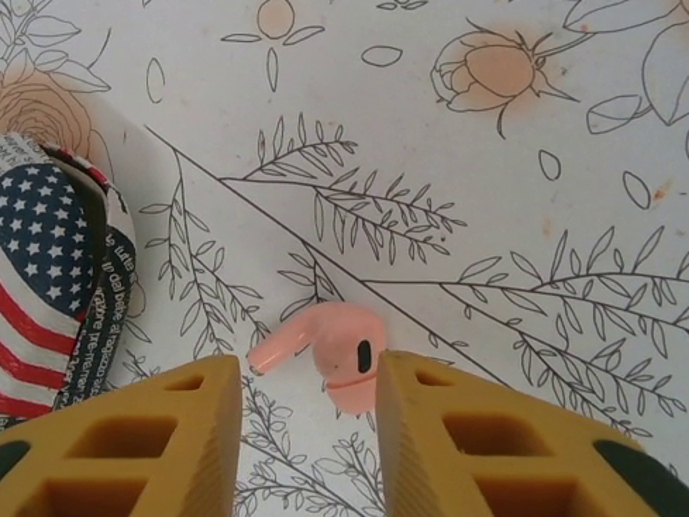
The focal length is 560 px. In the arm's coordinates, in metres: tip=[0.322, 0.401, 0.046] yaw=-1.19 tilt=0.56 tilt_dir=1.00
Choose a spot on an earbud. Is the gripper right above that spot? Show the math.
Earbud: at (343, 334)
Spot straight below the gripper: (347, 342)
Offset right in the picture ~ -0.001 m
Offset up in the picture ~ 0.003 m
Picture right, in the arm's axes = (cos(yaw), sin(yaw)) = (cos(-1.19), sin(-1.19)) = (0.372, -0.928)
Picture up, in the arm's axes = (-sin(yaw), cos(yaw)) = (0.928, 0.372)
Move = offset right * picture right + offset up * picture up = -0.001 * (0.372, -0.928) + 0.003 * (0.928, 0.372) = (0.002, 0.002) m
Goal = tip + move = (0.322, 0.401) + (0.002, 0.002) = (0.324, 0.403) m
Length of the move = sqrt(0.002**2 + 0.002**2) = 0.003 m
Lined up (within 0.02 m)? 0.003 < 0.02, so yes
